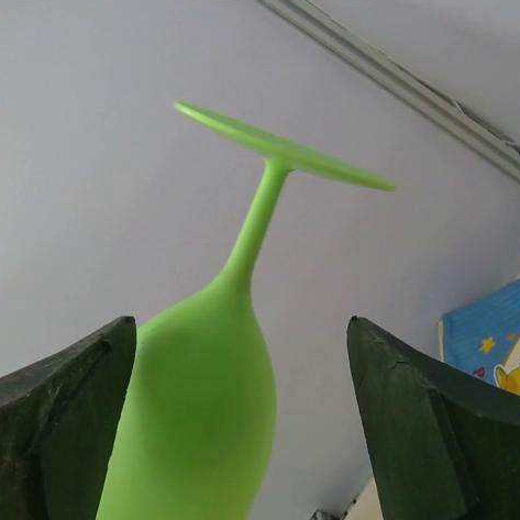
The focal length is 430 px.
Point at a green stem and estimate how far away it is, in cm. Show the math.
Location: (238, 272)
Endpoints: (234, 284), (277, 159)
Span in the image = sqrt((277 - 234)^2 + (284 - 159)^2) = 132 px
Physical span ≈ 4.6 cm
Distance = focal length * physical span / span in the image = 430 * 4.6 / 132 = 15.0 cm
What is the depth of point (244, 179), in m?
0.681
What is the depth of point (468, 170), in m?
0.711
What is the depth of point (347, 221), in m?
0.717
